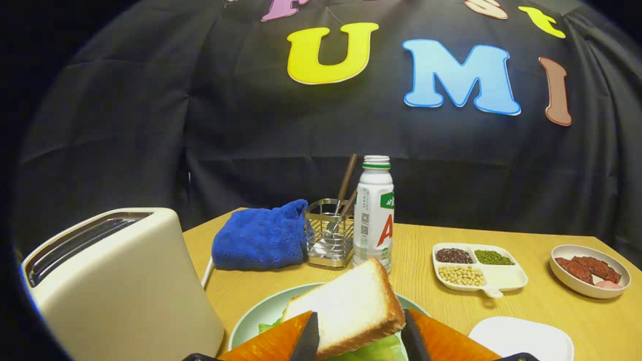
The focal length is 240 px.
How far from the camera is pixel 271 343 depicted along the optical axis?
0.294ft

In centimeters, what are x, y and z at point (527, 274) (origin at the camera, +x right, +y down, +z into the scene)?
(35.3, 17.1, 26.3)

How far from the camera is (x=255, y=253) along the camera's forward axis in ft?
1.218

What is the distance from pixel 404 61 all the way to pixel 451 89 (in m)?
0.178

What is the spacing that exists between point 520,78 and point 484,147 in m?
0.333

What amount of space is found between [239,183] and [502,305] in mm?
868

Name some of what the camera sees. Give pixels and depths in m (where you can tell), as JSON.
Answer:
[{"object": "wire utensil holder", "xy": [329, 232]}, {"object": "cream toaster", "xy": [123, 290]}, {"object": "pale green plate", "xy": [247, 327], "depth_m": 0.201}, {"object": "blue cloth", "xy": [258, 239], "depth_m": 0.391}, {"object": "wooden table", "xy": [617, 327]}, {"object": "white bottle", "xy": [375, 215], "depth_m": 0.317}]

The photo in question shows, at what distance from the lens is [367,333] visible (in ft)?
0.336

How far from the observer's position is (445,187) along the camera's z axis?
24.57 inches

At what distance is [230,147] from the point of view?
0.856 metres

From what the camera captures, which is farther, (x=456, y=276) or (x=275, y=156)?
(x=275, y=156)

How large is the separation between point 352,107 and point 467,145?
36.3cm

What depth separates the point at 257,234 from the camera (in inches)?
15.85

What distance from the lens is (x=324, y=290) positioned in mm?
162

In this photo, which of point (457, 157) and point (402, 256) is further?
point (457, 157)

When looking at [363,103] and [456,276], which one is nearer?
[456,276]

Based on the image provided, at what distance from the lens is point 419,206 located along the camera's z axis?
65.6 cm

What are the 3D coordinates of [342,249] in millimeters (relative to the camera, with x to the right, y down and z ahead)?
(35, 134, 388)
